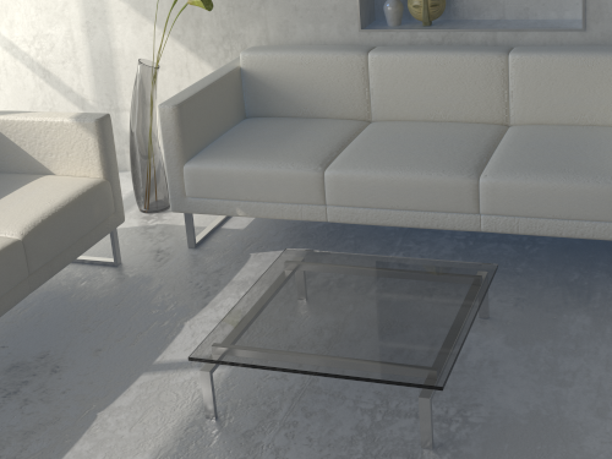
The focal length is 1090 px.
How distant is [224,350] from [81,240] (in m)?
1.04

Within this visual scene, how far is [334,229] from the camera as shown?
436 centimetres

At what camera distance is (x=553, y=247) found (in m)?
4.03

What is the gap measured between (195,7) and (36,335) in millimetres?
1786

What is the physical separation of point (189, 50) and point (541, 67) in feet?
5.36

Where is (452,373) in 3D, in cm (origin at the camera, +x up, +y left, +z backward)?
(-43, -43, -326)

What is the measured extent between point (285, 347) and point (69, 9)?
258 centimetres

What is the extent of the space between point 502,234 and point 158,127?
151 cm

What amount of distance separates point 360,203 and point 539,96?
85cm

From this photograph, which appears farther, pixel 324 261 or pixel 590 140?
pixel 590 140

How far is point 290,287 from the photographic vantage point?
3454 millimetres

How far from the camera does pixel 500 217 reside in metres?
3.78

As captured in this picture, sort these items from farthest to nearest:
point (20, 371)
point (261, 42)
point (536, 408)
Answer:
point (261, 42) → point (20, 371) → point (536, 408)

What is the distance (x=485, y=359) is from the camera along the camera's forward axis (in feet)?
10.9

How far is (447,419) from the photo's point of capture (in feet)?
9.97

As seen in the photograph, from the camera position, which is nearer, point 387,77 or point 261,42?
point 387,77

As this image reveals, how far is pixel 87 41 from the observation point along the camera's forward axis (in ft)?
16.6

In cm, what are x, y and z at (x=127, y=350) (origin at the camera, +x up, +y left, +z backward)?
(-39, 58, -355)

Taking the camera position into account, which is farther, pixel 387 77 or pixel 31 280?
pixel 387 77

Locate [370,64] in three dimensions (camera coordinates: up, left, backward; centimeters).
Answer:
(67, -26, -436)

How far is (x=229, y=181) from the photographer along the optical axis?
4.08 m

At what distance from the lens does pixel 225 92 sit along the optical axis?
4444 millimetres

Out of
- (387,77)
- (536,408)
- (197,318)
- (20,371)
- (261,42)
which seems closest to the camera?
(536,408)
